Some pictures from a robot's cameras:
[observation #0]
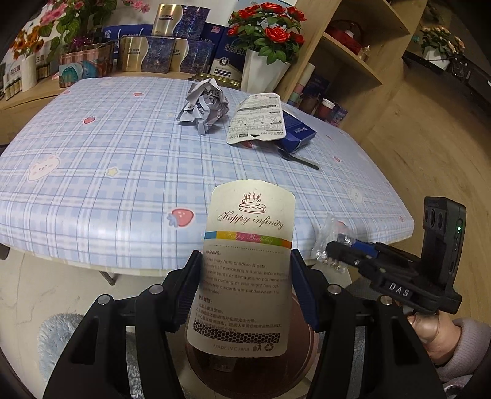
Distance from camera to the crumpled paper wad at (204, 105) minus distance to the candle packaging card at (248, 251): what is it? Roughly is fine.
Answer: ~18 centimetres
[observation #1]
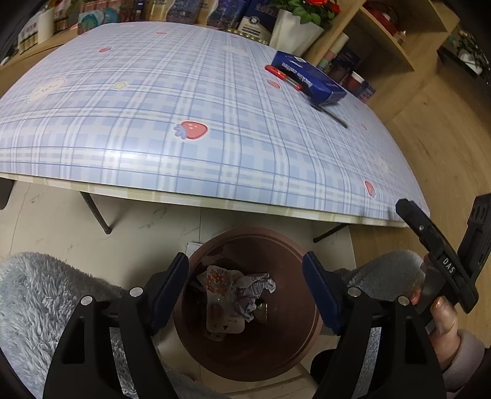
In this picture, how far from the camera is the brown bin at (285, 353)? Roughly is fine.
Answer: ~25 centimetres
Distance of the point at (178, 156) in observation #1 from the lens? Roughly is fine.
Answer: ~14 centimetres
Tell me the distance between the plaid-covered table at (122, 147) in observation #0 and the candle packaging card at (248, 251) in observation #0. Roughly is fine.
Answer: ~25 centimetres
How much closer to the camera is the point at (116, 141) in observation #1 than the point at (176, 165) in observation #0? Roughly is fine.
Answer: 12 centimetres
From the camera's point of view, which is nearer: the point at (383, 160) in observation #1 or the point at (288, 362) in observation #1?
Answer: the point at (288, 362) in observation #1
